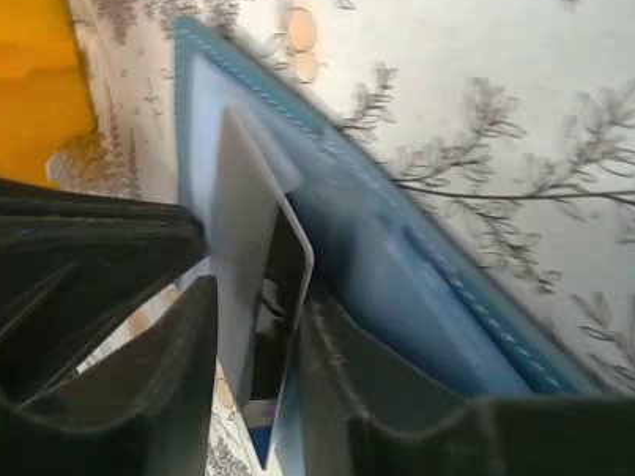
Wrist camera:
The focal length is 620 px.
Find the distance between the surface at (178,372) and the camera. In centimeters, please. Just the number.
8.8

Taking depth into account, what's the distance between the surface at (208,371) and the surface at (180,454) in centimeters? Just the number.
3.8

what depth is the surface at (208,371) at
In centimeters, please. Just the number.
12.5

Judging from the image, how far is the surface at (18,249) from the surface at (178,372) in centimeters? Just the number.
9.1

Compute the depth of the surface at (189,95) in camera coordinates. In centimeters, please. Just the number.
17.6

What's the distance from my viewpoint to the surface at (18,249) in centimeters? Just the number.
15.6

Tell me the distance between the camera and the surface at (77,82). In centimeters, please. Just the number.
25.3

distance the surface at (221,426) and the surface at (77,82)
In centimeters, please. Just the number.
15.3

